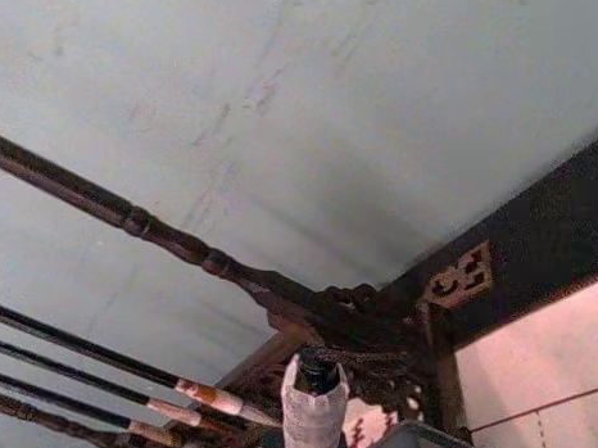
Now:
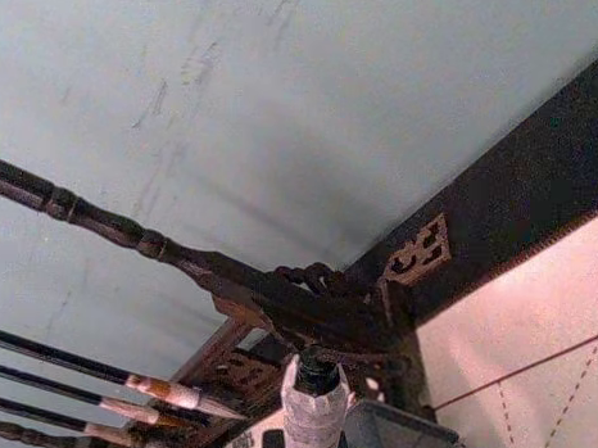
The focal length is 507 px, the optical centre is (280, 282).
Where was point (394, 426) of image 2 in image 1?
[432, 446]
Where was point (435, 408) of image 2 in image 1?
[472, 431]
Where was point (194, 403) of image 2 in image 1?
[237, 410]
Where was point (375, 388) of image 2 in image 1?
[415, 408]
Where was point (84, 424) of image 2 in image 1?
[128, 421]
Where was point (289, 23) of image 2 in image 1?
[351, 56]
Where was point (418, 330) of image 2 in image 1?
[458, 353]
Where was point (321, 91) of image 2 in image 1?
[376, 119]
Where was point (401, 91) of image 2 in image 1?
[453, 123]
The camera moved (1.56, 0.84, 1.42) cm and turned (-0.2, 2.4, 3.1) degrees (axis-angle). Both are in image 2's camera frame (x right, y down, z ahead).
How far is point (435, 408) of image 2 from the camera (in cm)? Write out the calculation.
Same point in image 1: (472, 431)
Lens distortion: small
Corrected for the turn = (472, 431) rotated by (0.2, -2.4, -3.1) degrees = (455, 417)
Disparity in x = 455 - 435 = 20 px
Pixels from centre = 455 - 280 = 175 px
Depth = (focal length * move right - pixels from centre * move ahead) / disparity = (507 * 1.56 - 175 * 1.42) / 20 = (790.92 - 248.5) / 20 = 542.42 / 20 = 27.1 cm
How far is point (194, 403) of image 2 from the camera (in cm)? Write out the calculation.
Same point in image 1: (237, 410)
Lens distortion: small
Corrected for the turn = (237, 410) rotated by (0.2, -2.4, -3.1) degrees = (223, 411)
Disparity in x = 223 - 194 = 29 px
Pixels from centre = 223 - 280 = -57 px
Depth = (focal length * move right - pixels from centre * move ahead) / disparity = (507 * 1.56 - (-57) * 1.42) / 29 = (790.92 - (-80.94)) / 29 = 871.86 / 29 = 30.1 cm
